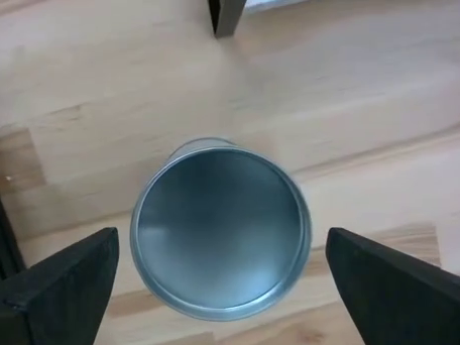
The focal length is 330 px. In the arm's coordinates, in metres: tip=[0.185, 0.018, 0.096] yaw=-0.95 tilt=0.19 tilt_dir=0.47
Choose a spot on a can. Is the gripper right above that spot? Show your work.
Can: pixel (220, 240)
Spot straight below the gripper: (219, 227)
Error right in the image ≈ 0.000 m
Error up in the image ≈ -0.005 m
Image right, in the arm's axes = (cos(yaw), sin(yaw)) = (cos(-0.95), sin(-0.95)) = (0.582, -0.813)
Image up, in the arm's axes = (-sin(yaw), cos(yaw)) = (0.813, 0.582)
Move = error right × image right + error up × image up = 0.000 × (0.582, -0.813) + (-0.005) × (0.813, 0.582) = (-0.004, -0.003) m
Goal = tip + move = (0.185, 0.018) + (-0.004, -0.003) = (0.181, 0.015) m
Distance to move = √((-0.004)² + (-0.003)²) = 0.005 m
Lined up (within 0.02 m)? 0.005 < 0.02, so yes
